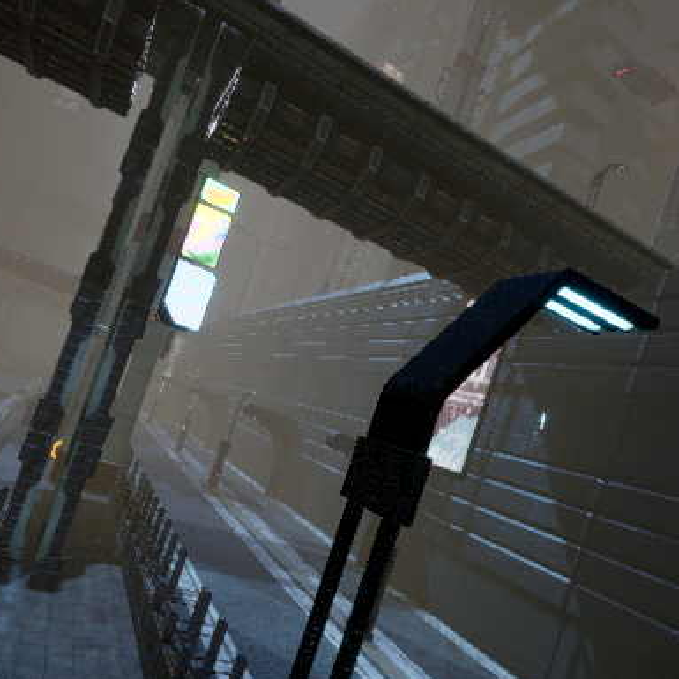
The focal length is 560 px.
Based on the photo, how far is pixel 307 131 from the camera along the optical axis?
12648 mm

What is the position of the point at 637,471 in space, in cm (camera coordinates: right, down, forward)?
(760, 346, 1454)

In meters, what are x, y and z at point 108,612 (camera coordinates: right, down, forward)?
(-4.62, 5.47, 10.48)

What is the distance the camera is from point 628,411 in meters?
15.5

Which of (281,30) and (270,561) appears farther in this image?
(270,561)

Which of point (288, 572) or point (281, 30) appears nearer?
point (281, 30)

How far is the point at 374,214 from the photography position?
46.5 feet

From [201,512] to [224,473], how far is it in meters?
14.3

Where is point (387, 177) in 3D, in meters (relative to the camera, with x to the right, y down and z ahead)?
(1.05, -3.60, 13.47)

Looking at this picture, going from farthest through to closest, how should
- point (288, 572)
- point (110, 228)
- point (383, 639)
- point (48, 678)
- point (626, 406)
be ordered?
point (288, 572) > point (626, 406) > point (383, 639) > point (110, 228) > point (48, 678)

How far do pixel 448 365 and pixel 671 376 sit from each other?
15.0 metres

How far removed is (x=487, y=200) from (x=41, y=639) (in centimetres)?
1330

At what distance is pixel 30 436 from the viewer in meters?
10.4

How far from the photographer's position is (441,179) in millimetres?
14090

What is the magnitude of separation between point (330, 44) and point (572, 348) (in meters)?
11.2

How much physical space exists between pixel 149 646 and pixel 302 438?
78.5ft

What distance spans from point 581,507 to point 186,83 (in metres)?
15.4

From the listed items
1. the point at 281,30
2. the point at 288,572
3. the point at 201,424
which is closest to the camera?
the point at 281,30

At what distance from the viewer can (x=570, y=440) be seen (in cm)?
1672

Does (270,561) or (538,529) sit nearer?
(538,529)

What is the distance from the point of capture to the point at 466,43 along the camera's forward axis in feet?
131

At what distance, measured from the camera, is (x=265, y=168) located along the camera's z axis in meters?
13.7

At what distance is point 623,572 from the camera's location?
13.5 meters
